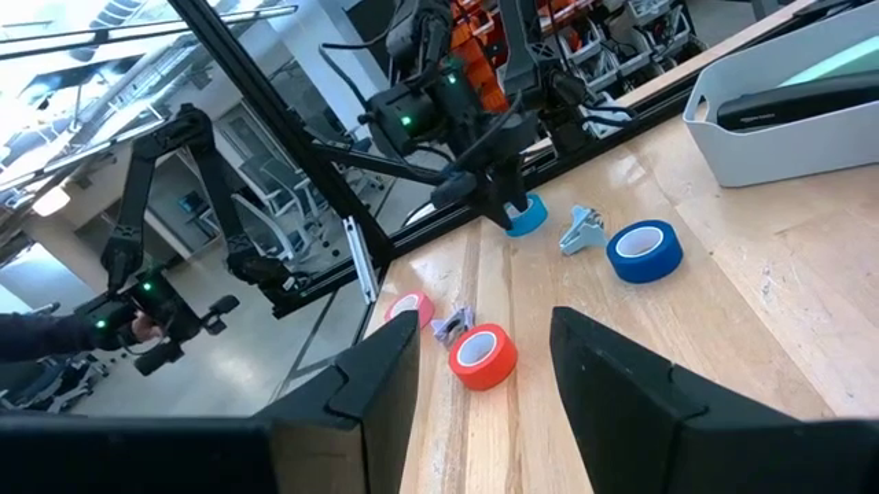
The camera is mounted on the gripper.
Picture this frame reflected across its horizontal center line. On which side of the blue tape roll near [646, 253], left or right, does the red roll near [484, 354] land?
left
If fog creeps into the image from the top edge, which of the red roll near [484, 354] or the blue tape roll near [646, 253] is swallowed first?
the blue tape roll
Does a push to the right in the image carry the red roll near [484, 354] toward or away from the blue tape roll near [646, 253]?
toward
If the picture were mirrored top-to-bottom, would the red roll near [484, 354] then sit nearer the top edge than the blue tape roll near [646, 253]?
yes
